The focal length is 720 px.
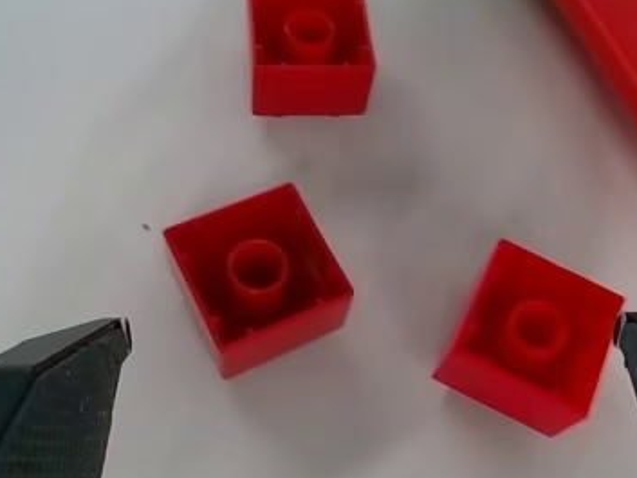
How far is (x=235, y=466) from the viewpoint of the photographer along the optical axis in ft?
0.489

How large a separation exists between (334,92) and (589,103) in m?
0.074

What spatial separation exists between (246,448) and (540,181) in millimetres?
101

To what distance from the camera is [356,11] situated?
0.187 meters

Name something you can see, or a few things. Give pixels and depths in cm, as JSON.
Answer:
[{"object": "square blocks", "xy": [258, 276], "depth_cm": 16.0}]

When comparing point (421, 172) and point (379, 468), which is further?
point (421, 172)

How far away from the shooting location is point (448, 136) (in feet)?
0.632

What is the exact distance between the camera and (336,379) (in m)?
0.159

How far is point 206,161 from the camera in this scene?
18.4 cm

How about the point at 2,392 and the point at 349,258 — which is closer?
the point at 2,392

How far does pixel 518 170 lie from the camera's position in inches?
7.40

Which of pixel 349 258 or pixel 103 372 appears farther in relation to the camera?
pixel 349 258

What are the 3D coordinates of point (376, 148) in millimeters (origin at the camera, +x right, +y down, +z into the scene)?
(15, -24, 190)

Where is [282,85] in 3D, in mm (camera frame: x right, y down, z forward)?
(-9, -38, 182)

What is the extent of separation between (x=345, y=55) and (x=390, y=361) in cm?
8.1

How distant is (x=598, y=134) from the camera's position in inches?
7.68

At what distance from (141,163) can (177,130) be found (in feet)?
0.044

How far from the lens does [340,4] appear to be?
18.8 cm
